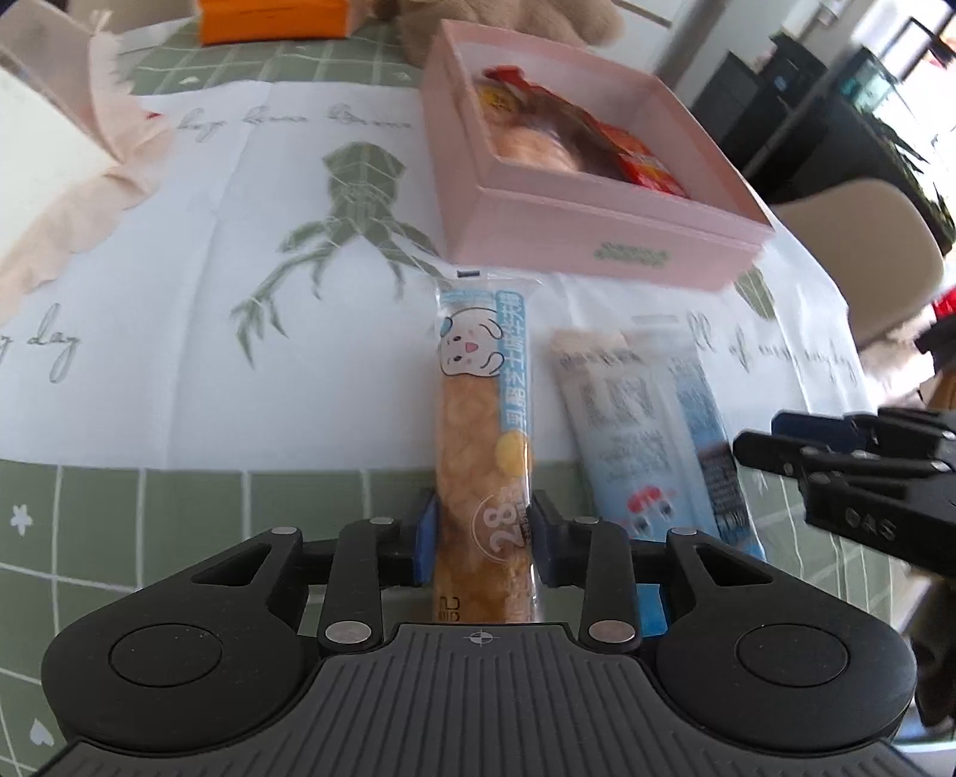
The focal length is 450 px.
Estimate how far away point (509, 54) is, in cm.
26.7
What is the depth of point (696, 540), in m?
0.085
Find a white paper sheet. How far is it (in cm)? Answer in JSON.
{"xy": [198, 334], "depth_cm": 16.7}
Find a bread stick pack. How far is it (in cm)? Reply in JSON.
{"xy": [484, 418], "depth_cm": 14.4}
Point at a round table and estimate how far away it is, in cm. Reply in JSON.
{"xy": [107, 513], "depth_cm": 12.6}
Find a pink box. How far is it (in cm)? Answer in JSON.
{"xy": [573, 233], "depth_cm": 20.7}
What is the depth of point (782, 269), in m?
0.325
